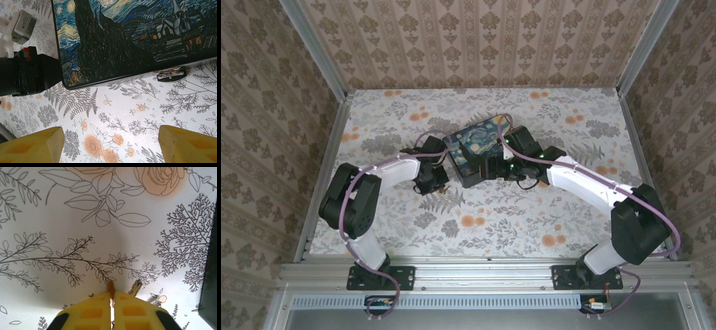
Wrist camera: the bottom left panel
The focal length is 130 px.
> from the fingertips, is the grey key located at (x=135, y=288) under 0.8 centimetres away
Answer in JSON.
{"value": false}
